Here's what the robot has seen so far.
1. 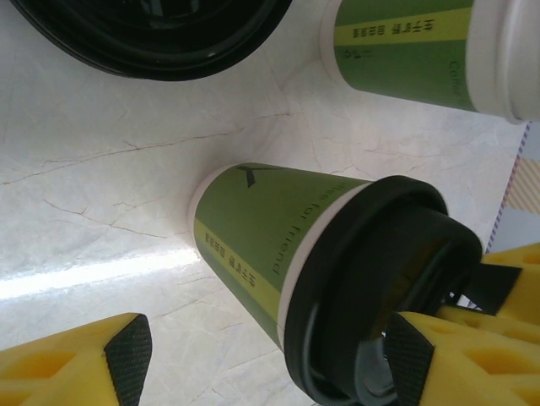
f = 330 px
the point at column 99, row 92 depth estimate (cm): 14.2
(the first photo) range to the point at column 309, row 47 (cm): 20.4
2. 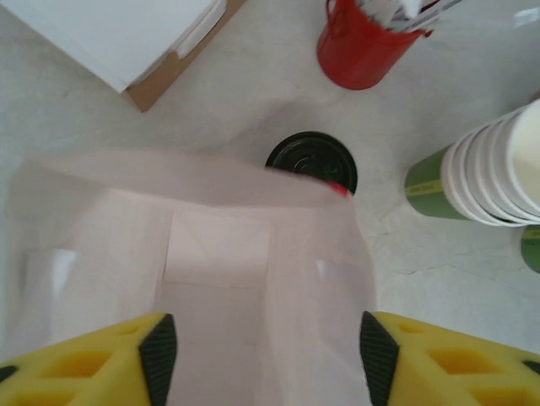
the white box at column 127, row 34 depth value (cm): 31.1
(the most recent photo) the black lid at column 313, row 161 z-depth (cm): 33.3
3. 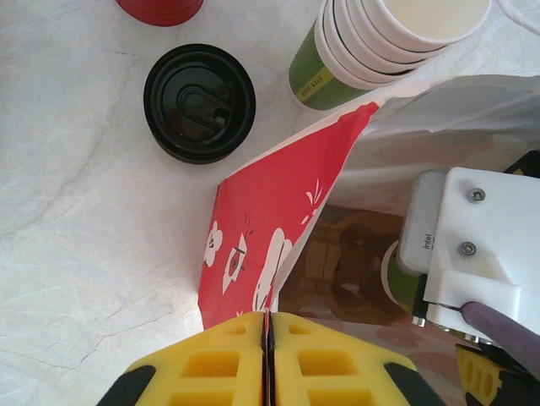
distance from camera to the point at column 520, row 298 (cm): 10.3
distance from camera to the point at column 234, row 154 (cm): 33.0
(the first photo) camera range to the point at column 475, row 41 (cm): 13.1
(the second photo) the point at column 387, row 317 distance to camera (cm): 8.4
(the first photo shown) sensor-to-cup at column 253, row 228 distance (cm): 12.9
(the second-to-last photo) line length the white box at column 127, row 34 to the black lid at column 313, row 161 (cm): 21.5
